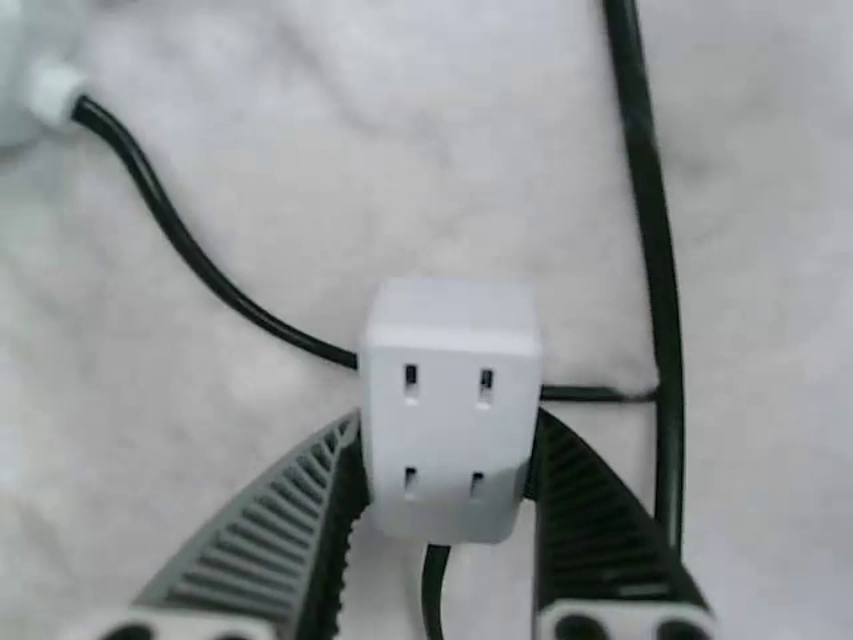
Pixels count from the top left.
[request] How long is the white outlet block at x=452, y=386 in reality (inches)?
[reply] Looks like 1.9 inches.
